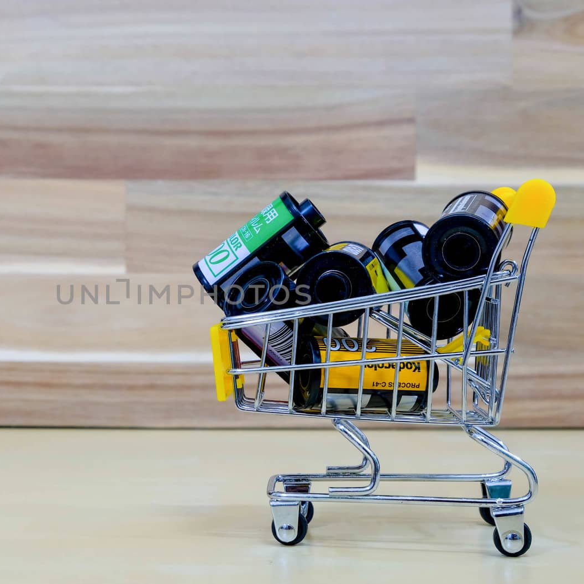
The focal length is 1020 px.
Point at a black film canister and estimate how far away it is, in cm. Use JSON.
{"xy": [416, 274], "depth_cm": 33.4}
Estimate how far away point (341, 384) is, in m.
0.335
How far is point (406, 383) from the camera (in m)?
0.337
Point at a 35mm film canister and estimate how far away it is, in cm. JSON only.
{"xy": [371, 375], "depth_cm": 33.6}
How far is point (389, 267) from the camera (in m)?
0.341
